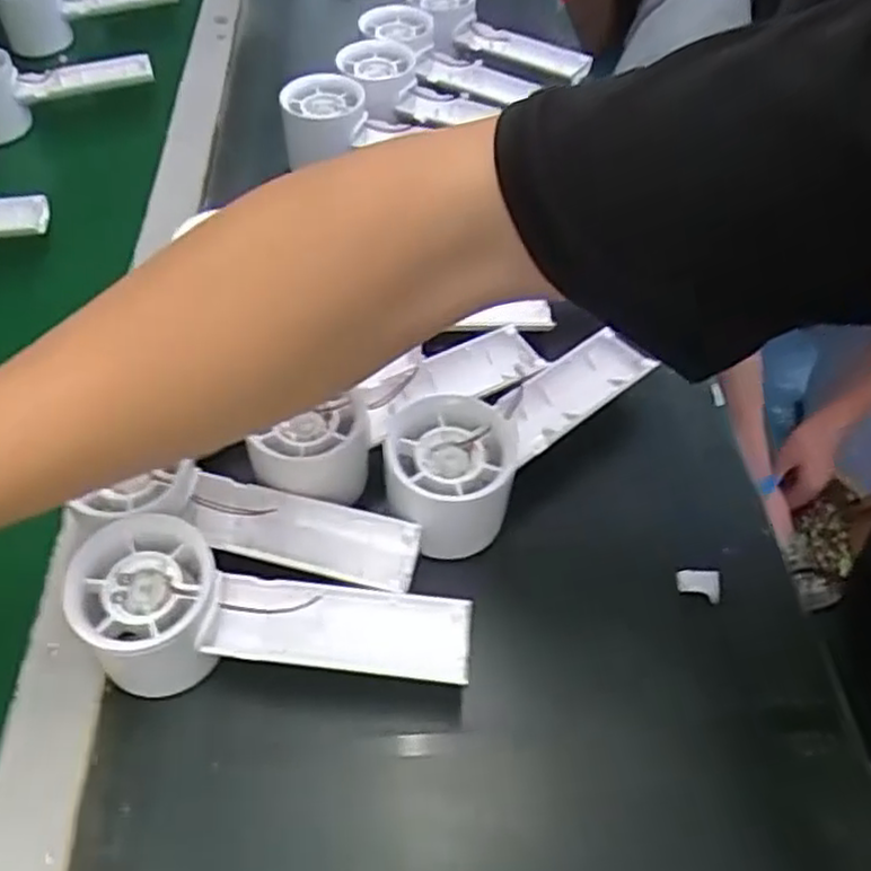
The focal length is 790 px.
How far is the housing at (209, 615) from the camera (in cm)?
32.7
